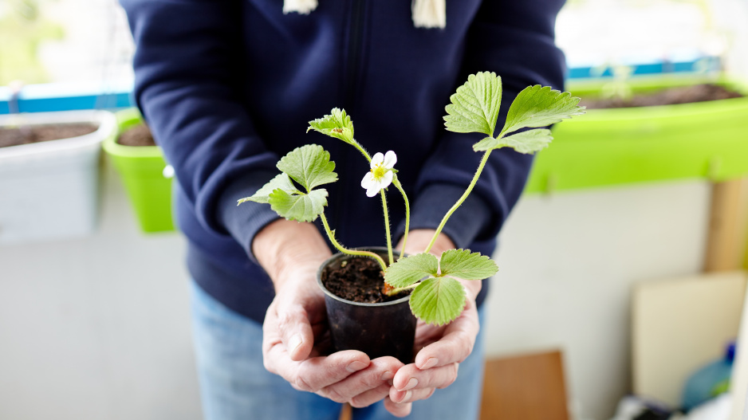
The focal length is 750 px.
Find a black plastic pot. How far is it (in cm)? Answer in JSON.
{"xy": [369, 321], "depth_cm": 59.4}
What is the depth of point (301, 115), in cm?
79.3
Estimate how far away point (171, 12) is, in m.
0.829
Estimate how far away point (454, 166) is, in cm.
77.9
